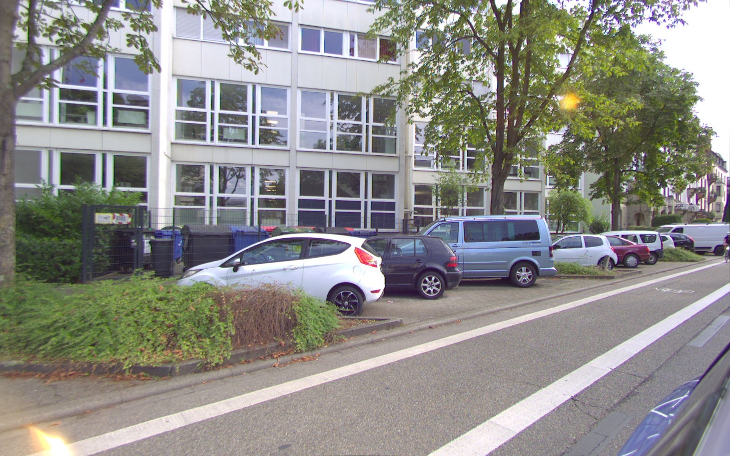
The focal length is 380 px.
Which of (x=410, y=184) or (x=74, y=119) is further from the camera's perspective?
(x=410, y=184)

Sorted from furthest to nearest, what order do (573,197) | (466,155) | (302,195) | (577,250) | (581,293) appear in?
(573,197) > (466,155) > (302,195) > (577,250) > (581,293)

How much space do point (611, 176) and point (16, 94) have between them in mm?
28433

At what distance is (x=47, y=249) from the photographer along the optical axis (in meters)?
8.94

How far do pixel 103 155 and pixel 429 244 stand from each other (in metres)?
13.5

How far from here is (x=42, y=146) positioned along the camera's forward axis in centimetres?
1421

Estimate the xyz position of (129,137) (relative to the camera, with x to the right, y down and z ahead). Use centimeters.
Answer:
(-902, -326, 1480)

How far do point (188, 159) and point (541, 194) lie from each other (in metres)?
23.4

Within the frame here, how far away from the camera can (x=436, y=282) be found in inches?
334

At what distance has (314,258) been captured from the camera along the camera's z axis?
655 cm

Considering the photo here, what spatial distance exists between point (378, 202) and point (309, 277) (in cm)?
1272

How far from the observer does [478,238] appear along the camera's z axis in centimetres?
1053

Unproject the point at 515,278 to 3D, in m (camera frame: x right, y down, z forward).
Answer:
(4.29, 1.47, 10.45)

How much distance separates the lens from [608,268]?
47.1 ft

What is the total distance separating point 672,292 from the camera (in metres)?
9.49

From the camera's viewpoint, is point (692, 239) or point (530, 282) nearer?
point (530, 282)

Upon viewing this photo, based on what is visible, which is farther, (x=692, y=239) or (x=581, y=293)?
(x=692, y=239)

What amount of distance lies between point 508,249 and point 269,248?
650 cm

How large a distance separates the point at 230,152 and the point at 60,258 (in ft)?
30.5

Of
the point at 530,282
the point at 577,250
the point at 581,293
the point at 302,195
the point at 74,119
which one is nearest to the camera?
the point at 581,293

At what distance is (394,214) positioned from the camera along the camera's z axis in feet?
62.8

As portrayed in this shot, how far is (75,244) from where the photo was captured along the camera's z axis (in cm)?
907

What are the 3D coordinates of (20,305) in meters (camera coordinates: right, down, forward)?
(-4.47, 1.04, 4.97)
